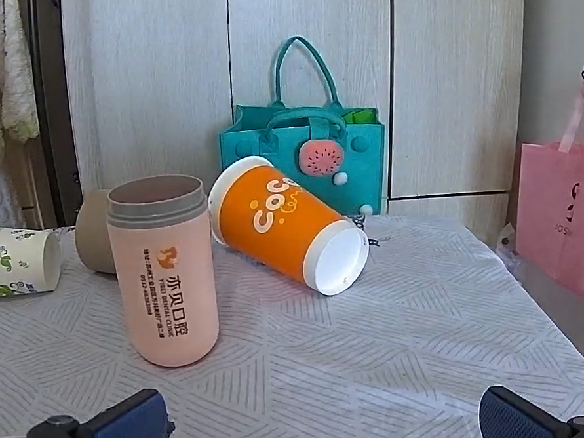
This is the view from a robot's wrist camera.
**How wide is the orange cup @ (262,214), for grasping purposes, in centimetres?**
6.9 centimetres

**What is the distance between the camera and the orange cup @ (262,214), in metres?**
0.401 metres

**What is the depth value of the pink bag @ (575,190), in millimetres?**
841 millimetres

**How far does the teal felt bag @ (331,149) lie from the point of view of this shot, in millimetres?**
840 millimetres

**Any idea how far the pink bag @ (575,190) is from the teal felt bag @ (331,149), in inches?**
18.6 inches

